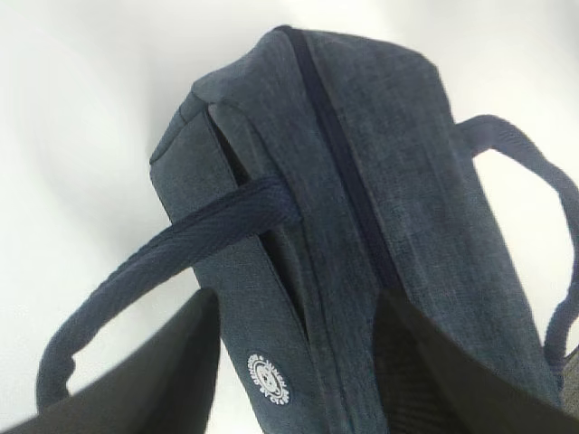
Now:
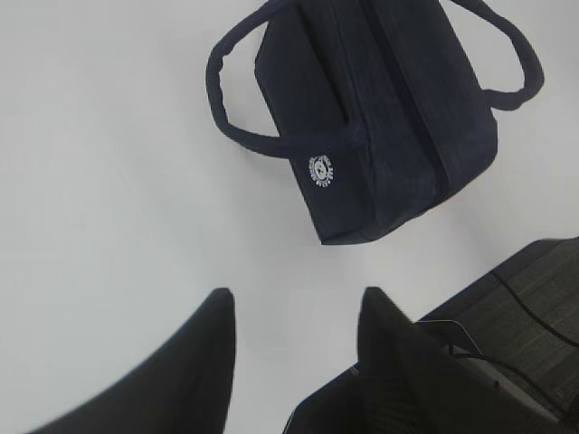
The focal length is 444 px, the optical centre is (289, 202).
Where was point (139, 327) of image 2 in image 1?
out of view
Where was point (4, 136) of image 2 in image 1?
out of view
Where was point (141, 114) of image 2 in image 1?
out of view
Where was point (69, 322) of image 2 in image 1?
out of view
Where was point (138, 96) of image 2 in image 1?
out of view
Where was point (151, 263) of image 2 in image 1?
out of view
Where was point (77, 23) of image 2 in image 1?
out of view
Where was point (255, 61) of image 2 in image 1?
[161, 160]
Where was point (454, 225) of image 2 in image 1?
hidden
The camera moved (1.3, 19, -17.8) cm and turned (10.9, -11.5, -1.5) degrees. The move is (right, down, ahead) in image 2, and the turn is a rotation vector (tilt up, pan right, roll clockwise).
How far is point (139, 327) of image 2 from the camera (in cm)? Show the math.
Same point in image 1: out of view, so can't triangulate
Depth by eye ≈ 45.5 cm
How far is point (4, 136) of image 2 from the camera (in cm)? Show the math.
Same point in image 1: out of view, so can't triangulate
Depth by eye ≈ 47.6 cm
